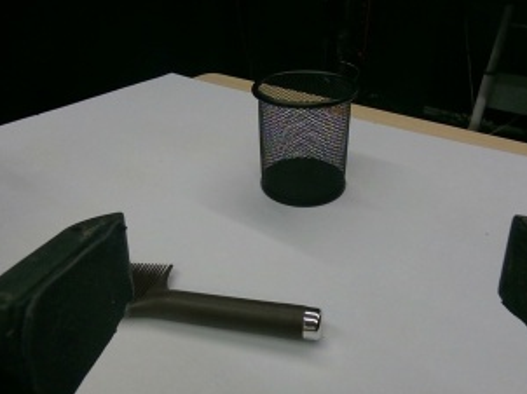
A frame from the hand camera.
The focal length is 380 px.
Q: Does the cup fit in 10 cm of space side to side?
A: yes
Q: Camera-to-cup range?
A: roughly 30.0 cm
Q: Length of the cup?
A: roughly 12.2 cm
